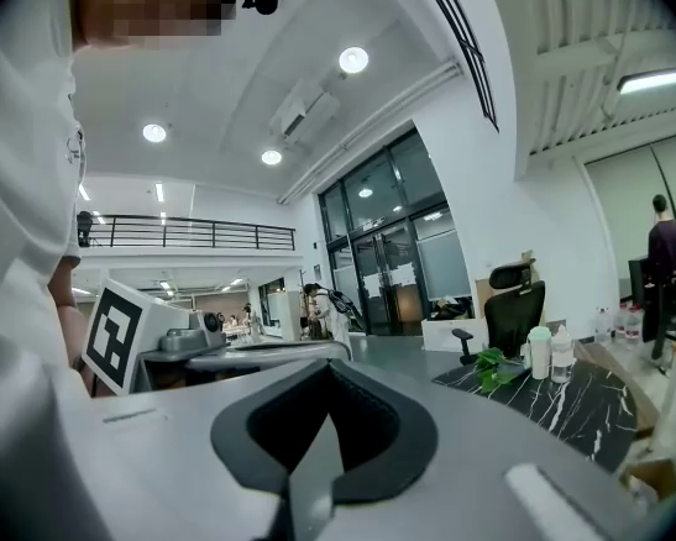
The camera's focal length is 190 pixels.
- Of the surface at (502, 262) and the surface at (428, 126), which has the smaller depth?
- the surface at (502, 262)
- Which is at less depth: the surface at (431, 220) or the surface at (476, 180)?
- the surface at (476, 180)
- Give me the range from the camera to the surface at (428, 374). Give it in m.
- roughly 1.98 metres
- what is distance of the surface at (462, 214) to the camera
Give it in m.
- roughly 2.73 metres
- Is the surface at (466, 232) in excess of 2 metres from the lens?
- yes
